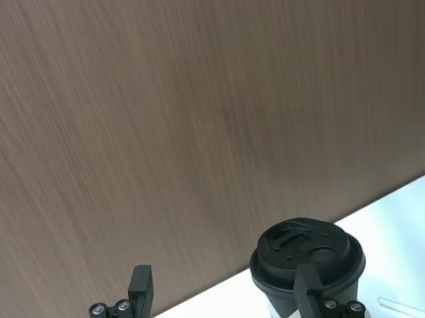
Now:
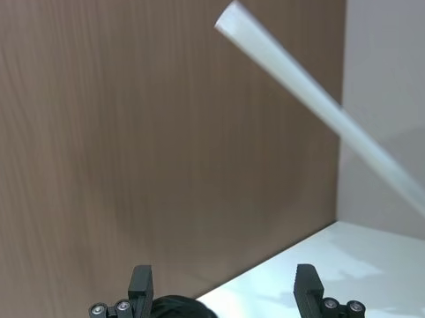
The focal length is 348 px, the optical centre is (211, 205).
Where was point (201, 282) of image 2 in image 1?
[336, 205]
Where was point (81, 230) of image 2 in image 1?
[192, 151]
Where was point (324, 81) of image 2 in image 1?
out of view
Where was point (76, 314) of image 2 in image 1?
[198, 242]
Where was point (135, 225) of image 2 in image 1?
[251, 143]
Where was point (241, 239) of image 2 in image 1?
[385, 151]
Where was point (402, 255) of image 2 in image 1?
out of view
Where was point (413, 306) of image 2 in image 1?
out of view
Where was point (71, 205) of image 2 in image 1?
[178, 124]
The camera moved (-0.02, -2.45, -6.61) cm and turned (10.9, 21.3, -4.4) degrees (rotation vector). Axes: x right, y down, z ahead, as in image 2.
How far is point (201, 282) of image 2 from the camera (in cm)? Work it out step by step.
Match in image 1: (336, 205)
Lens distortion: small
Corrected for the turn = (336, 205) rotated by (-10.9, -21.3, 4.4) degrees = (200, 275)
Disparity in y = 275 - 282 = -7 px, too small to triangulate
Depth by eye: about 57.4 cm
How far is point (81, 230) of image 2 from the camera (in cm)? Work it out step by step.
Match in image 1: (192, 151)
Lens distortion: small
Corrected for the turn = (192, 151) rotated by (-10.9, -21.3, 4.4) degrees = (56, 210)
Disparity in x = 56 - 81 = -25 px
Pixels from centre = 56 - 211 = -155 px
Depth = (focal length * move right - pixels from centre * move ahead) / disparity = (348 * (-0.02) - (-155) * (-6.61)) / (-25) = (-6.96 - 1024.55) / (-25) = -1031.51 / (-25) = 41.3 cm
